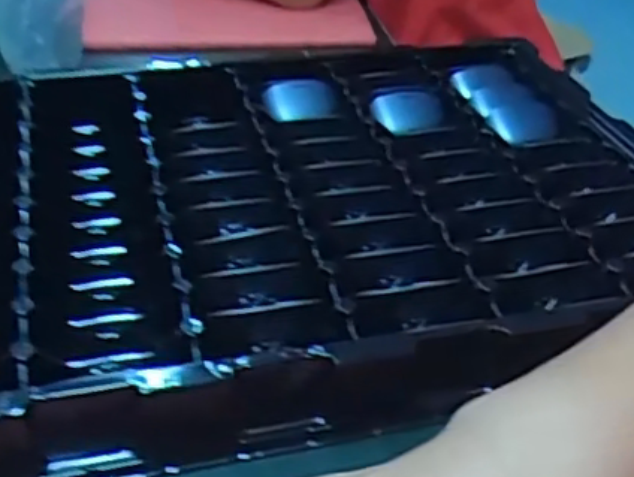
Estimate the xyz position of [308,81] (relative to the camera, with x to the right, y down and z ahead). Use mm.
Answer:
(-6, -111, 623)

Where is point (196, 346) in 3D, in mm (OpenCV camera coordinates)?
(-52, 47, 390)

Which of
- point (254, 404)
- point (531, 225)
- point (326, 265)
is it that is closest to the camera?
point (254, 404)

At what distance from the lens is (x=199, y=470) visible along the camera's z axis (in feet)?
1.23

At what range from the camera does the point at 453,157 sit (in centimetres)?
53.2

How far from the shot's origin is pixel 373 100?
60.0 cm

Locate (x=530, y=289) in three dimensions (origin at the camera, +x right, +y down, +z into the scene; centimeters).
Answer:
(10.6, 2.5, 43.7)

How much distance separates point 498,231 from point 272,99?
20.2 cm

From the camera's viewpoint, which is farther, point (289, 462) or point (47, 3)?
point (47, 3)

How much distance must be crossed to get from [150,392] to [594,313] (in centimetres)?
20.0

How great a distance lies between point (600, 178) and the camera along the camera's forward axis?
52.3cm

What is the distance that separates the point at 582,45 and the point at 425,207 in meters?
1.10

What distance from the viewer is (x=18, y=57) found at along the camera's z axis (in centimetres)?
67.4

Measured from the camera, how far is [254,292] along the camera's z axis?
435mm

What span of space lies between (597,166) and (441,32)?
0.48 meters

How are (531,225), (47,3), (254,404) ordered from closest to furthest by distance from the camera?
(254,404) → (531,225) → (47,3)

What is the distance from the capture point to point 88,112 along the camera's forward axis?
0.62 m

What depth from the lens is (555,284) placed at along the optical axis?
1.439ft

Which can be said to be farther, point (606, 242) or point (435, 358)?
point (606, 242)

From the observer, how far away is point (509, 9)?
99.4 cm

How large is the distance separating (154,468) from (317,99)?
311mm

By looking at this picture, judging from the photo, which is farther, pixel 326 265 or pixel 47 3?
pixel 47 3

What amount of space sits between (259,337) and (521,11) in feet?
2.38
